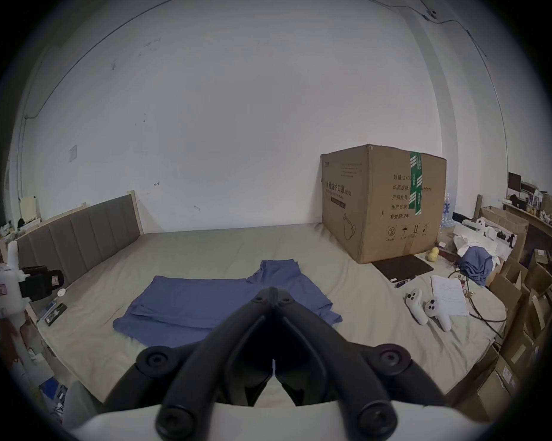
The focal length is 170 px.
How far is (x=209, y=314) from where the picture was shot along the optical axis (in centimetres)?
42.9

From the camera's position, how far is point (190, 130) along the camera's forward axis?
99.3 cm

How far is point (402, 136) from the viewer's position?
102.9 centimetres

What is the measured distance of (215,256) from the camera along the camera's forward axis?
787mm

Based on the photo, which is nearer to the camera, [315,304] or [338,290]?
[315,304]

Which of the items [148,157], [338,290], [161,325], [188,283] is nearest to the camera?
[161,325]

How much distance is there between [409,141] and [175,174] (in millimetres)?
1913

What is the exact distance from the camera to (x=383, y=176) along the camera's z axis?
1.813 ft

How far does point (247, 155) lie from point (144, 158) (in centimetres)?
85.8

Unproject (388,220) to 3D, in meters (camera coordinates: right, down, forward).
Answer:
(0.466, 0.003, 0.605)

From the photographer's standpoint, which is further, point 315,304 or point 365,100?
point 365,100

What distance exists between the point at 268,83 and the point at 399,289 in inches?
53.76

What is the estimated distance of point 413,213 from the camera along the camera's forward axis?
59.9 cm

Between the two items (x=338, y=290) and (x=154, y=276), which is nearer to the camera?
(x=338, y=290)

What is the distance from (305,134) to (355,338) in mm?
1135

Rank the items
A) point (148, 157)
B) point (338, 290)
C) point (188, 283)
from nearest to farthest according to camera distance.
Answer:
1. point (338, 290)
2. point (188, 283)
3. point (148, 157)

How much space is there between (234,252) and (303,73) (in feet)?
4.181

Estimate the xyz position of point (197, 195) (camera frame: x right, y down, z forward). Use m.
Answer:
(-0.576, -0.183, 1.141)

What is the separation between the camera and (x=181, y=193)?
1.128 meters

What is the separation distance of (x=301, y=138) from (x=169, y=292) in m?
1.142

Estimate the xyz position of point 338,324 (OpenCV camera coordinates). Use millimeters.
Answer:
(171, 280, 383)

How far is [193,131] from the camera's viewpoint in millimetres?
998

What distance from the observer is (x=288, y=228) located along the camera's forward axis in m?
1.139
